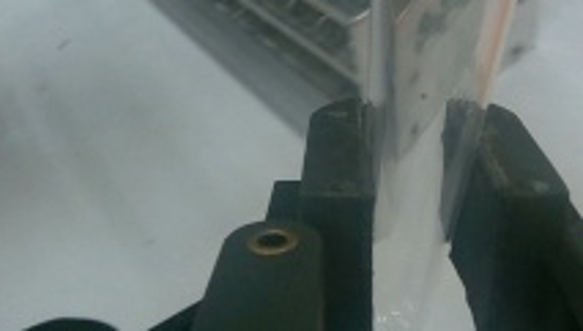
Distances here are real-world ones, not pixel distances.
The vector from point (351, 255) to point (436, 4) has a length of 3.4 cm.
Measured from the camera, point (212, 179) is 27.8 cm away.
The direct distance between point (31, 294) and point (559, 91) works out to 24.5 cm.
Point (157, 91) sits 33.1 cm from the camera.
